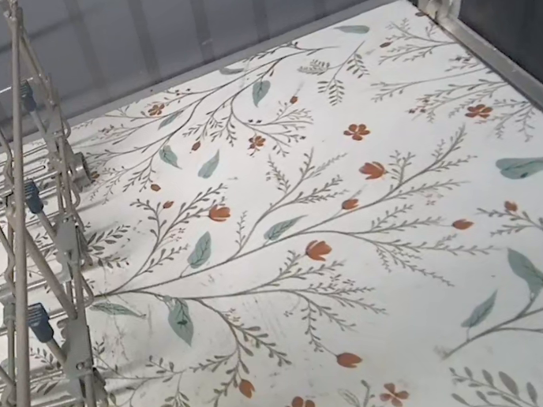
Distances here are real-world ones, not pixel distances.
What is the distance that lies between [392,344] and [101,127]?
12.36 inches

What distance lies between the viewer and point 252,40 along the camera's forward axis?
0.580 metres

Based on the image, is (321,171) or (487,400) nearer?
(487,400)

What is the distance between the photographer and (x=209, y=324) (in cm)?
35.4

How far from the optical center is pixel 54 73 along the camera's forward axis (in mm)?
513

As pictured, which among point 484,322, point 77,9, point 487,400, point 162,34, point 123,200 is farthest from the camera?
point 162,34

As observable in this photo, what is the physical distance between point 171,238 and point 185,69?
0.229 meters

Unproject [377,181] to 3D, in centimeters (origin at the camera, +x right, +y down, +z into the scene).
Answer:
(6.4, -1.4, 42.1)

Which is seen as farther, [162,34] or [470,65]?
[162,34]

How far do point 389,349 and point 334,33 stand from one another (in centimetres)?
30.1

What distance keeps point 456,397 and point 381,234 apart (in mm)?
104

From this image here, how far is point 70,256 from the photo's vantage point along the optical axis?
11.56 inches

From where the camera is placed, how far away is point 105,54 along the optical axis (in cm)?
52.3

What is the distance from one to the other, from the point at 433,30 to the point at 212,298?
0.296 m

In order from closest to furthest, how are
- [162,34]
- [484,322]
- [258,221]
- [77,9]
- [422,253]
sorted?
[484,322] → [422,253] → [258,221] → [77,9] → [162,34]

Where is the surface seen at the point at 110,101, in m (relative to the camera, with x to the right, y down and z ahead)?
(-0.170, -0.105, 0.559)

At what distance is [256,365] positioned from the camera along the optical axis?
33.5cm

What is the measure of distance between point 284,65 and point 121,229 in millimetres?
214

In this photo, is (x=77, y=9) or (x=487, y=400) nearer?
(x=487, y=400)

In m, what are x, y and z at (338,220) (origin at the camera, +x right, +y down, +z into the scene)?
(0.038, 0.011, 0.402)

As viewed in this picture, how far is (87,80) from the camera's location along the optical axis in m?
0.533

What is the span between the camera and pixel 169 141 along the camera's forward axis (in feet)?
1.571

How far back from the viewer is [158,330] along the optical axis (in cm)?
35.4
